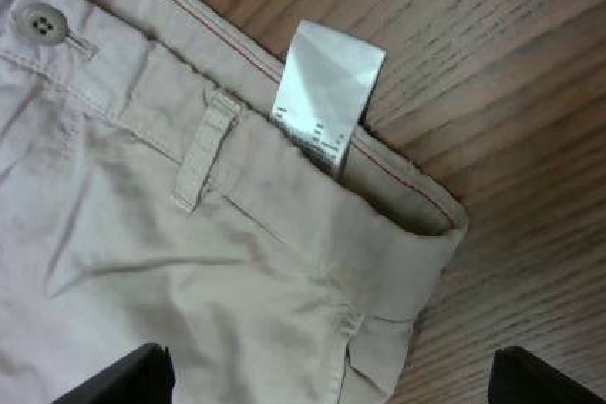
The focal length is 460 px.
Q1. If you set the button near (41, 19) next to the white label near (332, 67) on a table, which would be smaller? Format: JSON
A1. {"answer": "button"}

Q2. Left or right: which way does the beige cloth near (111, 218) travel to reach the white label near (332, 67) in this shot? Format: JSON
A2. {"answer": "right"}

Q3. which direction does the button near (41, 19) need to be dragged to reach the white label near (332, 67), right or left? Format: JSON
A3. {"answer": "right"}

